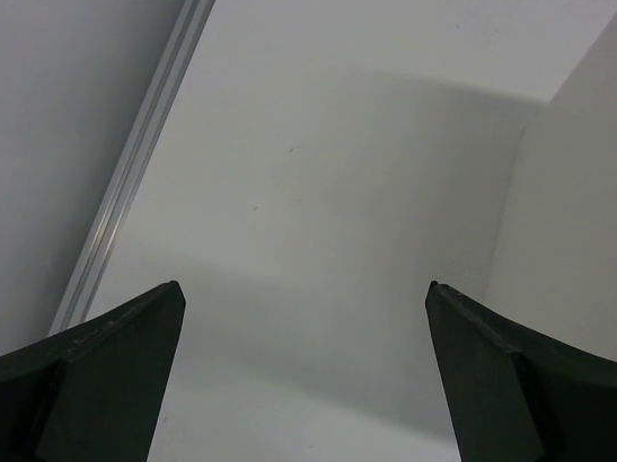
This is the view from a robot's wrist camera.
Between pixel [197, 392] and the aluminium rail at [140, 160], which is further from where the shot was taken?
Answer: aluminium rail at [140, 160]
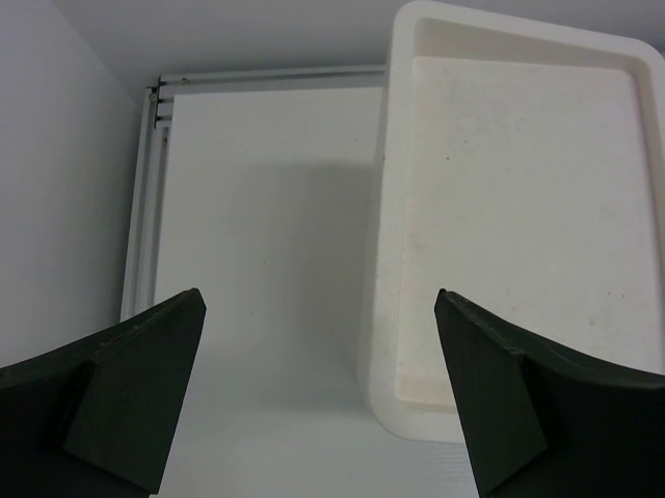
Between pixel [606, 258] and the metal rail at [145, 208], which is further from where the shot was taken?
Answer: metal rail at [145, 208]
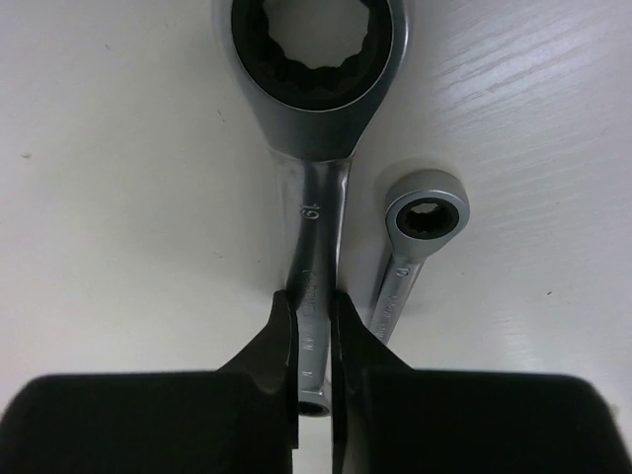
Between the larger wrench at [318, 188] and pixel [120, 220], which is further from where the shot was taken?
Answer: pixel [120, 220]
